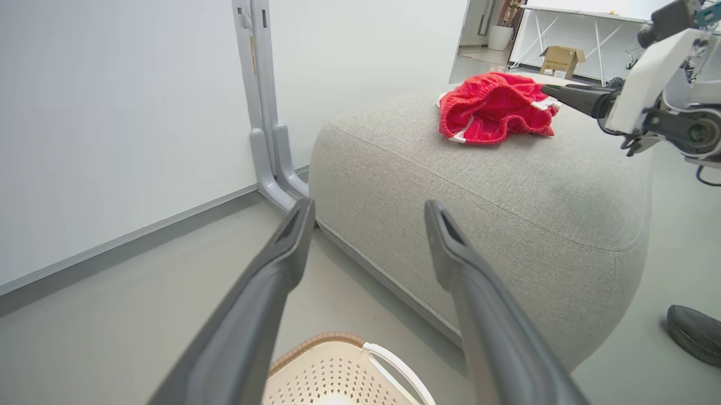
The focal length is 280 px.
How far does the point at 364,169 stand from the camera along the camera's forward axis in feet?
1.52

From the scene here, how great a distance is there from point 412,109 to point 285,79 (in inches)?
14.23

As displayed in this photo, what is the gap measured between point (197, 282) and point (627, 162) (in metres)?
0.83

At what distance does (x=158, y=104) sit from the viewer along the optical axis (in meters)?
0.52

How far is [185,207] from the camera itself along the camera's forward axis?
65.1 centimetres

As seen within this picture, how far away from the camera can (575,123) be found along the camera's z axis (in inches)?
20.43

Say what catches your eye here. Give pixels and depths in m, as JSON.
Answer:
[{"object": "seat", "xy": [506, 185], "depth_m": 0.358}, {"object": "grey post", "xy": [262, 100], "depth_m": 0.686}, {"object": "cardboard box", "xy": [562, 59], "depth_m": 2.610}]

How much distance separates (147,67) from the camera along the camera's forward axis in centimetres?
48.4

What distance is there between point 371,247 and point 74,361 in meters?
0.55

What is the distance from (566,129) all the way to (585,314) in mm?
335

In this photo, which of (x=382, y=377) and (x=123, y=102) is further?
(x=123, y=102)

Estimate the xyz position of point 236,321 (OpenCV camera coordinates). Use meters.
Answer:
(-0.028, 0.029, 0.060)

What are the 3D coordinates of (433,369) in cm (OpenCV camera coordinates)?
(12.8, 31.5, 48.3)

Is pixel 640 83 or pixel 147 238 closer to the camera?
pixel 640 83

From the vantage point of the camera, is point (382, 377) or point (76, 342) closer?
point (382, 377)

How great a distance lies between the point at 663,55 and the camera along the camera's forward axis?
206mm

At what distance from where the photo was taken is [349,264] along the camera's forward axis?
0.66 metres

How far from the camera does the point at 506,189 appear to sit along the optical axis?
1.164 feet
